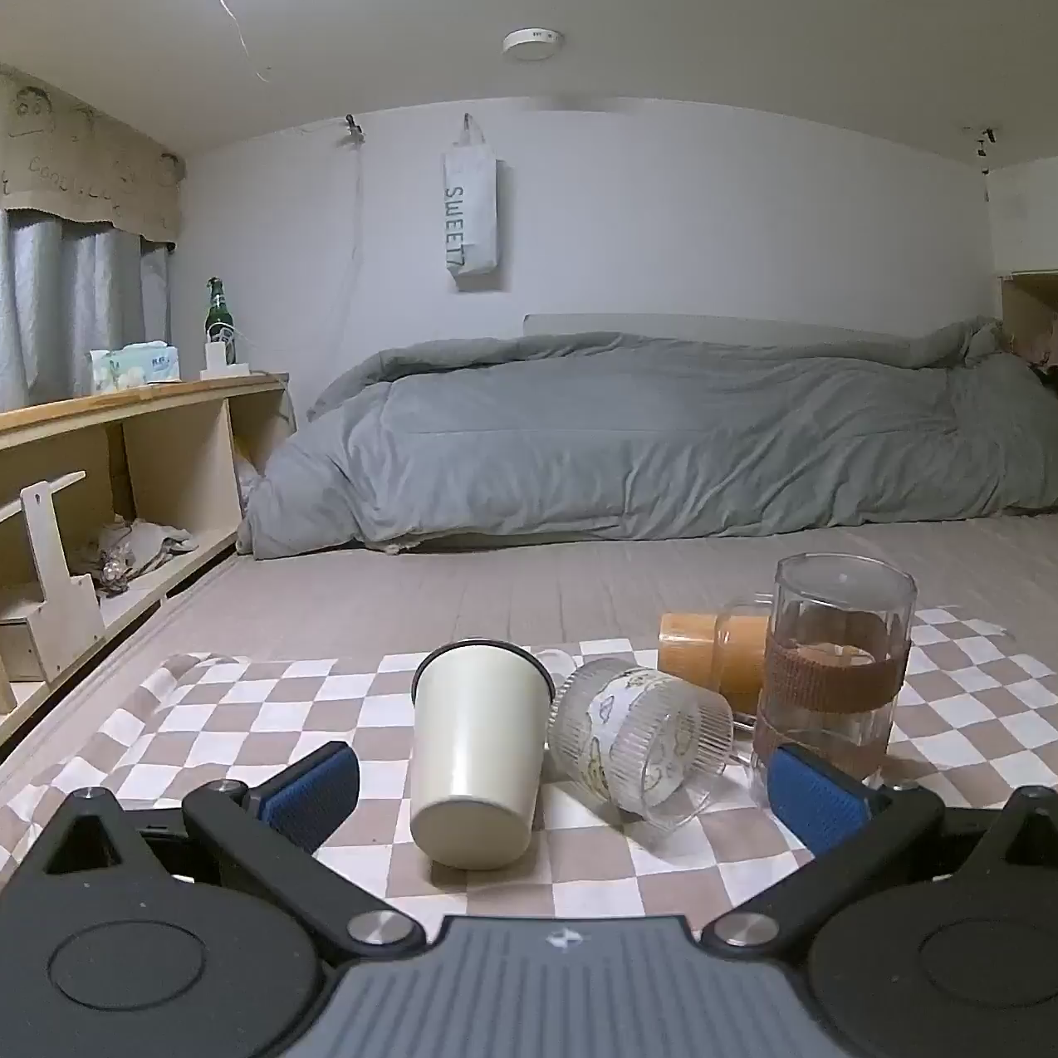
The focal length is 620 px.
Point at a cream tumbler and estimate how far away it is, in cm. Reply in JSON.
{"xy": [483, 699], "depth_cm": 32.0}
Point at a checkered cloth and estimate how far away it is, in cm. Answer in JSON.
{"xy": [986, 722], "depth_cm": 36.1}
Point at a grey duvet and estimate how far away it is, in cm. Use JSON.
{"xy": [622, 437], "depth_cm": 107.7}
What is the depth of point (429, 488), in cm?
100.4
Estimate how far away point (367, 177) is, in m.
1.147
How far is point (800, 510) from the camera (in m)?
1.081
